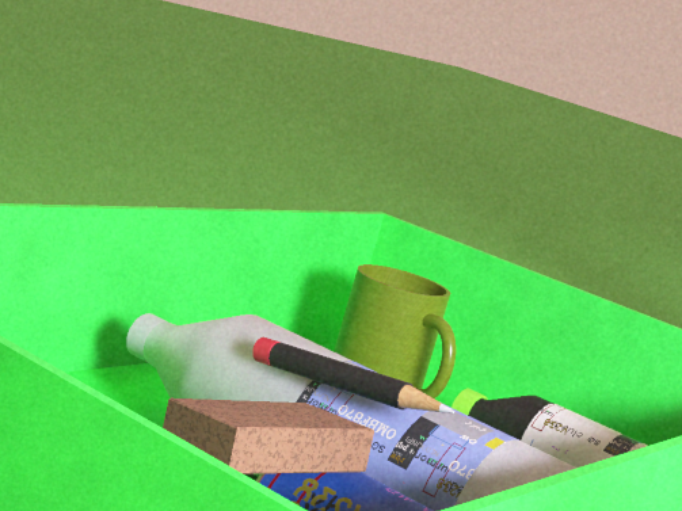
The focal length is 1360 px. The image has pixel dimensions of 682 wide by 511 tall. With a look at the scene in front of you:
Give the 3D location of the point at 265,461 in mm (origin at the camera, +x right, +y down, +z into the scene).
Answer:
(-35, 95, 626)

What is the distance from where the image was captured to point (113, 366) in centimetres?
95.2

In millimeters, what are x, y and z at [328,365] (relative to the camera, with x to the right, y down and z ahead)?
(-7, 61, 757)

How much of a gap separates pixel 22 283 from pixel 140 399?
0.377 ft

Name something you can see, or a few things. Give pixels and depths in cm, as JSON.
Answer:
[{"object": "mug", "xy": [397, 325], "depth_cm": 100.1}, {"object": "box", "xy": [270, 435], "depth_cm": 62.5}, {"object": "marker", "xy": [345, 376], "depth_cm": 74.8}]

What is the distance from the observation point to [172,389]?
0.834m

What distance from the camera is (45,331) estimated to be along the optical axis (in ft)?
2.906

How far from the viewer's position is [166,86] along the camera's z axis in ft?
8.968

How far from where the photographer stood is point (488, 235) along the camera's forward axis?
199.2 cm

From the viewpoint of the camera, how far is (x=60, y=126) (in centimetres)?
190.5

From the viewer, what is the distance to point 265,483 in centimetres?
68.6

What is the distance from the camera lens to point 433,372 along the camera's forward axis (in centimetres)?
114.5
